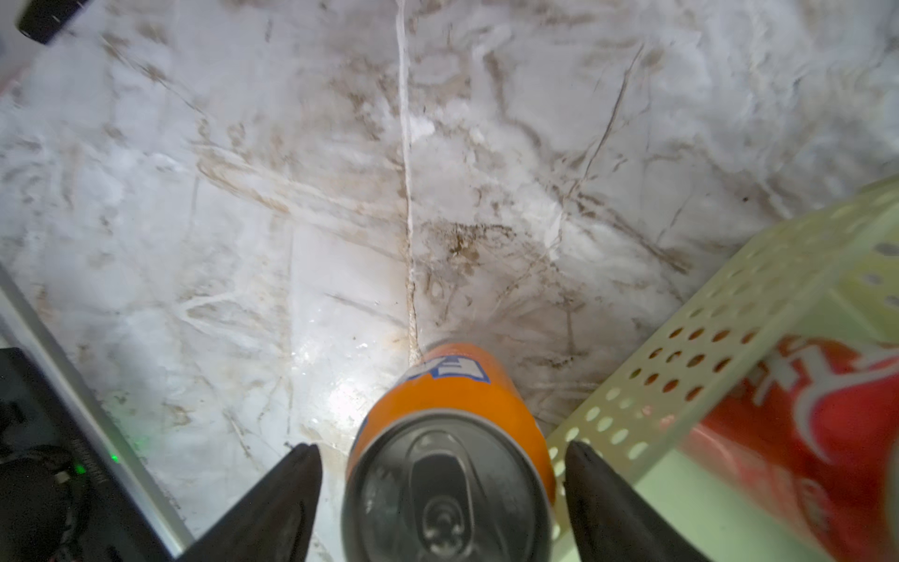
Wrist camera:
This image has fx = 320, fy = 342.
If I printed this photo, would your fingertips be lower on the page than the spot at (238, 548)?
No.
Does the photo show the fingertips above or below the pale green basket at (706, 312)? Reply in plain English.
The fingertips appear below the pale green basket at (706, 312) in the photo.
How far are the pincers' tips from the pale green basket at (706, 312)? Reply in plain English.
Estimated at 148 mm.
